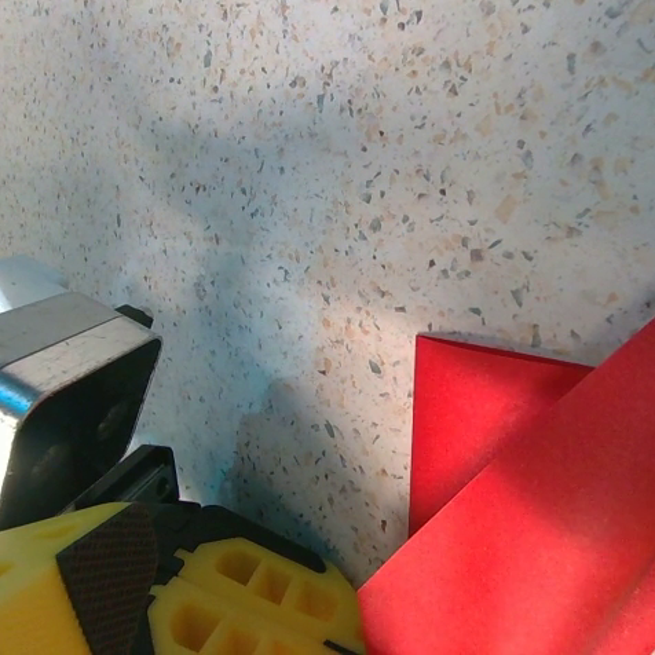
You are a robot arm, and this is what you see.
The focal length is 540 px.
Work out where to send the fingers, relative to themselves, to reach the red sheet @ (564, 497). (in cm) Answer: right: 2.6, up: 0.7, forward: 0.1
